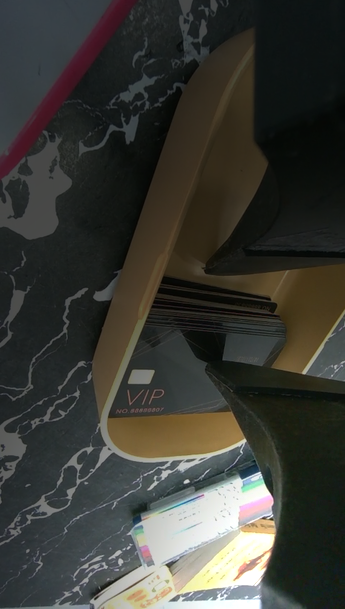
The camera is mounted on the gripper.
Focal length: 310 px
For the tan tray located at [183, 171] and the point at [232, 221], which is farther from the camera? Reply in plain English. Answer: The point at [232, 221] is further away.
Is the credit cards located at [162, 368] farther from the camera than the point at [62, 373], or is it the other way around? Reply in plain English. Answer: The point at [62, 373] is further away.
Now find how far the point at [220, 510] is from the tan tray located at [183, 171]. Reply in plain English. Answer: 31.1 centimeters
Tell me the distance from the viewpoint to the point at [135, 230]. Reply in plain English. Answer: Roughly 13.7 centimeters.
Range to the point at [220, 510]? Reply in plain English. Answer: Around 29.3 centimeters.
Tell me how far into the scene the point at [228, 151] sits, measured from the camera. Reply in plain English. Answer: Close to 12.9 centimeters.
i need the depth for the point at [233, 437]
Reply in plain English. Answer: Approximately 17.8 centimeters.
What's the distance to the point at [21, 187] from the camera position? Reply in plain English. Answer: Looks like 11.4 centimeters.
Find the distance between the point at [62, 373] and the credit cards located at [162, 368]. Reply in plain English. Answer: I get 6.1 centimeters.
